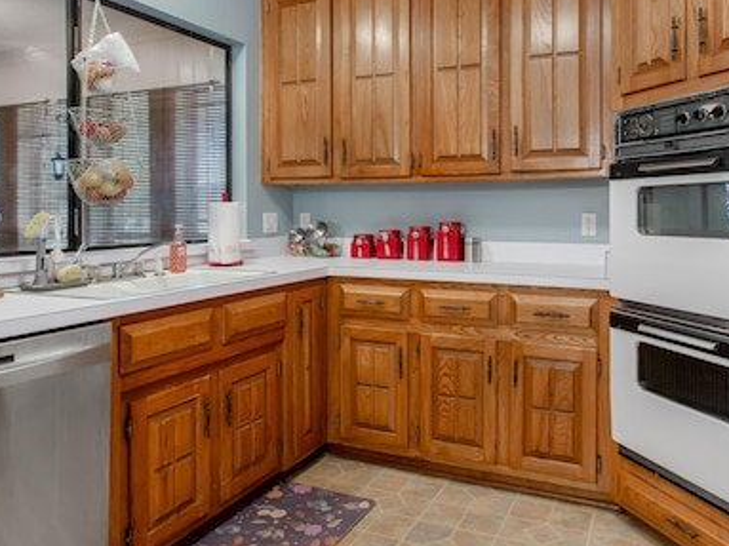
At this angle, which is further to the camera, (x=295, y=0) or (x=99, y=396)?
(x=295, y=0)

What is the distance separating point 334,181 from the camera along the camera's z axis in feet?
9.89

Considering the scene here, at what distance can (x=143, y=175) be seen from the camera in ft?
8.94

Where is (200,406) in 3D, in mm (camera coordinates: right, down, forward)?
(-561, 457, 2073)

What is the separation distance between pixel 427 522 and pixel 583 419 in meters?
0.72

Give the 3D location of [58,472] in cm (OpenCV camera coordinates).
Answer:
(-80, 52, 162)

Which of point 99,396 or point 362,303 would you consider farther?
point 362,303

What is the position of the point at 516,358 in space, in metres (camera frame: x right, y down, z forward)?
(0.64, 0.35, 2.31)

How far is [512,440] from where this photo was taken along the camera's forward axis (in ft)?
7.71

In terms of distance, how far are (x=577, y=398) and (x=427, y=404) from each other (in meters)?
0.65

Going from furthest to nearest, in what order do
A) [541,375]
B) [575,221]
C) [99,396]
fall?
[575,221]
[541,375]
[99,396]

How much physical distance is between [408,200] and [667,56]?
62.6 inches

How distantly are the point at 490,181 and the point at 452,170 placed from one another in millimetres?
205

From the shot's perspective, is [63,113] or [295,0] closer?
[63,113]

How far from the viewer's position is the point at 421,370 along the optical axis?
8.26 feet

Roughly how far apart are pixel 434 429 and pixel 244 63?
7.02 ft

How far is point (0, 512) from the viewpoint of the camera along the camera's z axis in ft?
4.91

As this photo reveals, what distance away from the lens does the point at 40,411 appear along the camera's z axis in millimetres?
1556

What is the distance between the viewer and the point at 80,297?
185 cm

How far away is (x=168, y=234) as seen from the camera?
2.85 metres

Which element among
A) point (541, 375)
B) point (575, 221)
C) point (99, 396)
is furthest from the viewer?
point (575, 221)

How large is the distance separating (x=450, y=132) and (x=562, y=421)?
1402mm

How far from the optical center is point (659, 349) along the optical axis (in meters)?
1.83
